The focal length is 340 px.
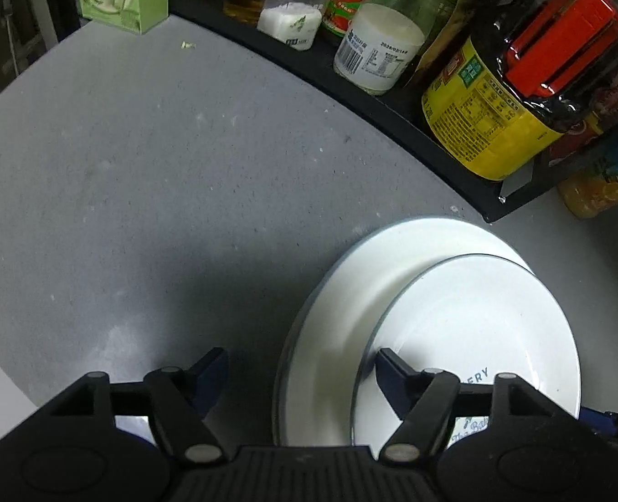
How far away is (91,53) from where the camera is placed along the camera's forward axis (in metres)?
0.21

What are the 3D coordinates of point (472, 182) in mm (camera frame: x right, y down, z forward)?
(127, -55, 238)

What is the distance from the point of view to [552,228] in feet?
0.96

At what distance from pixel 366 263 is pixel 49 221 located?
0.626 ft

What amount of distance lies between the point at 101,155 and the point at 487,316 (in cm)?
26.6

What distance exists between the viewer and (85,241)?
16.9cm

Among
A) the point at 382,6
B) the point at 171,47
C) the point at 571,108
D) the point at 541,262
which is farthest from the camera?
the point at 541,262

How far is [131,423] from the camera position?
0.14 meters

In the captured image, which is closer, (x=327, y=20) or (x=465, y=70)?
(x=465, y=70)

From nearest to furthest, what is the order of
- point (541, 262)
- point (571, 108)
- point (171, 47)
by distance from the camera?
1. point (571, 108)
2. point (171, 47)
3. point (541, 262)

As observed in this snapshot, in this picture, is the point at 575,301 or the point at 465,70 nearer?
the point at 465,70

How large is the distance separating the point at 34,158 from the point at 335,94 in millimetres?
229

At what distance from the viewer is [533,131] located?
17.7 centimetres

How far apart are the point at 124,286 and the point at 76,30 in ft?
0.89

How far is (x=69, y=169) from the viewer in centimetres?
17.7

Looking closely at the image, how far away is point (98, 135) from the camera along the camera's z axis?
0.19 m

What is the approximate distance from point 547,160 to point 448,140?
0.272 feet

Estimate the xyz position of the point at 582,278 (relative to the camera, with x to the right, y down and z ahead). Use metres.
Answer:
(0.310, 0.025, 0.291)

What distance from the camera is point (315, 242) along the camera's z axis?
209 mm

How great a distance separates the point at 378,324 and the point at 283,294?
0.200 ft

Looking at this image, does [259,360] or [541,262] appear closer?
[259,360]

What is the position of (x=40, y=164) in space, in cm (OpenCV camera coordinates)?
(-18.2, -6.3, 17.2)

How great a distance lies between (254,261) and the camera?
0.638 feet
